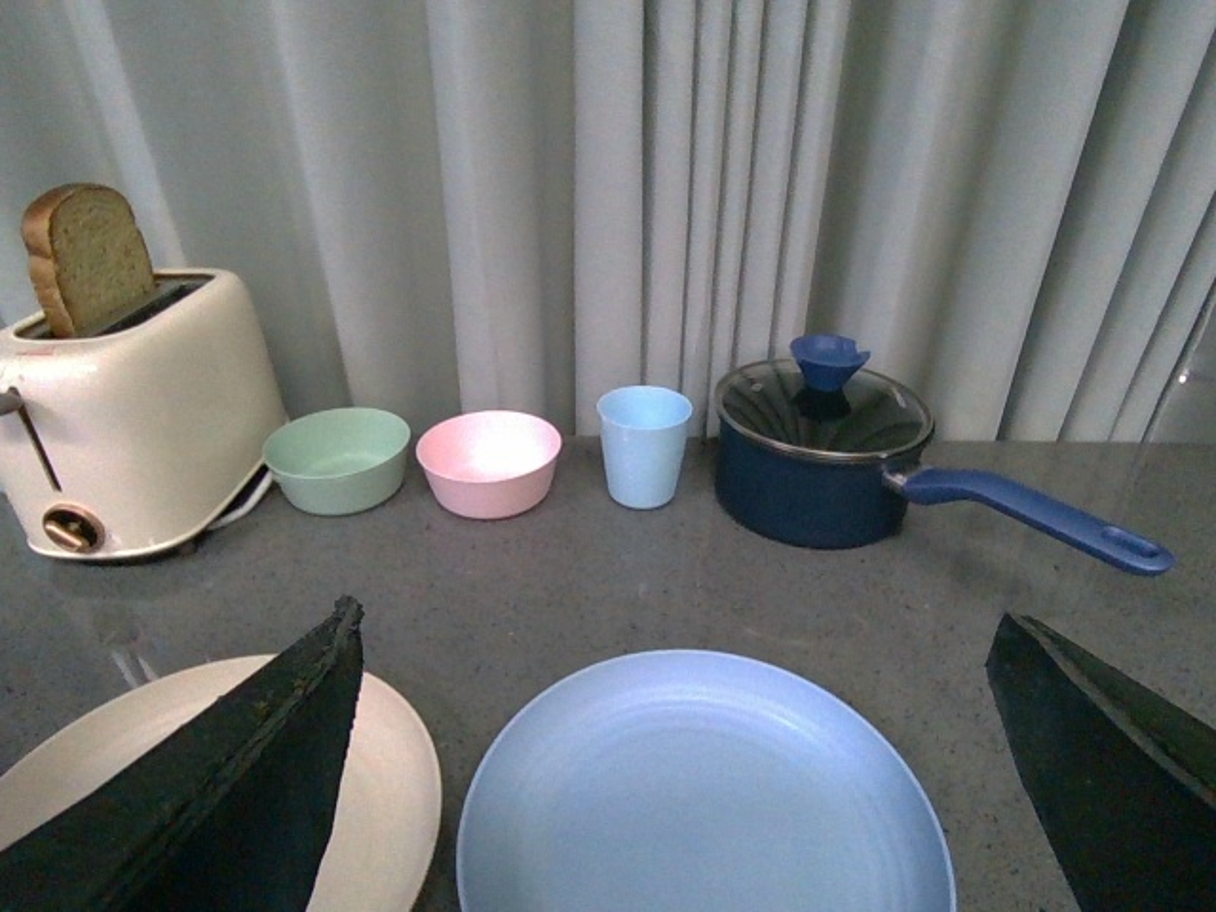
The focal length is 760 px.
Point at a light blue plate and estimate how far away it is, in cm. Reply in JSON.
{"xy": [703, 787], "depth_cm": 38.8}
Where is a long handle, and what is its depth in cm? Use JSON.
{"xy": [1036, 519], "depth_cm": 45.8}
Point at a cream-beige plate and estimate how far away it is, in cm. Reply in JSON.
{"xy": [390, 762], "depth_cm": 38.2}
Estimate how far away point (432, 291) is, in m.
0.681
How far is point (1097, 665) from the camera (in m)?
0.086
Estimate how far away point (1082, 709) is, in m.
0.082
